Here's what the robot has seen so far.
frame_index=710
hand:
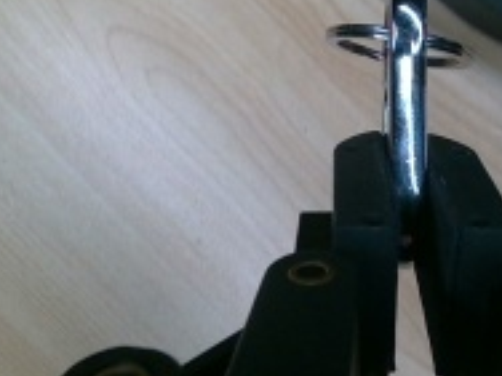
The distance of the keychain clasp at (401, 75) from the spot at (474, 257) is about 3.2 centimetres.
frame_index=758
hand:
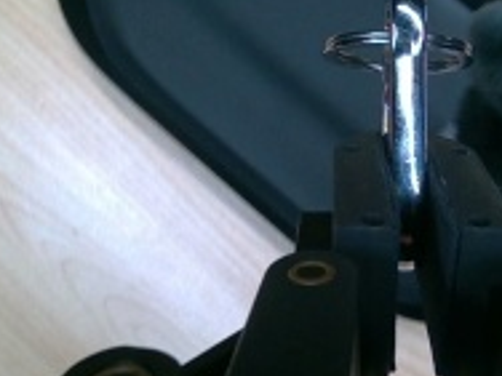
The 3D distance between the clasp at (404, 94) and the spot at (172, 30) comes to 23.7 centimetres.
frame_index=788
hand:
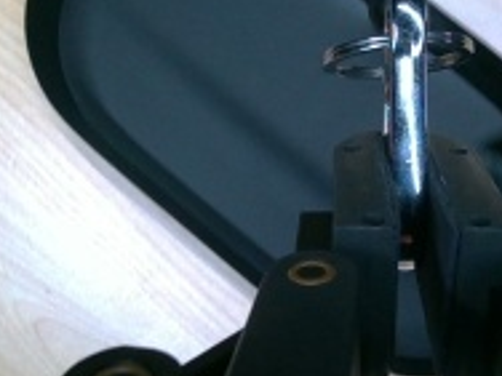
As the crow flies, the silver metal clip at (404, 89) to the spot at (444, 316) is 3.6 centimetres.
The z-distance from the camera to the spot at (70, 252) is 31.9 centimetres.
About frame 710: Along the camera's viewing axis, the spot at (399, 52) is 8.9 centimetres out.
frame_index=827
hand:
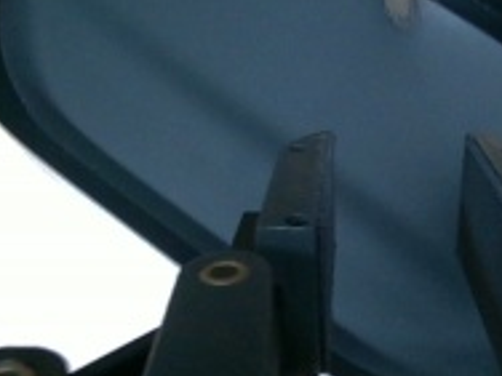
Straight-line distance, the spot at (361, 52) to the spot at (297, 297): 17.3 centimetres.
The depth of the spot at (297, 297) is 8.2 centimetres.
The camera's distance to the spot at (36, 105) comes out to 27.0 centimetres.
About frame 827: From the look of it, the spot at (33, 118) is 27.1 centimetres from the camera.
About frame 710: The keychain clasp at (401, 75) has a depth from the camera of 9.0 centimetres.
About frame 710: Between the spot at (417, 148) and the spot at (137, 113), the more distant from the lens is the spot at (137, 113).
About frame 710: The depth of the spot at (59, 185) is 23.3 centimetres.
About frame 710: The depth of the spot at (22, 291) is 23.9 centimetres.
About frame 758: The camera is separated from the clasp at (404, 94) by 9.1 centimetres.
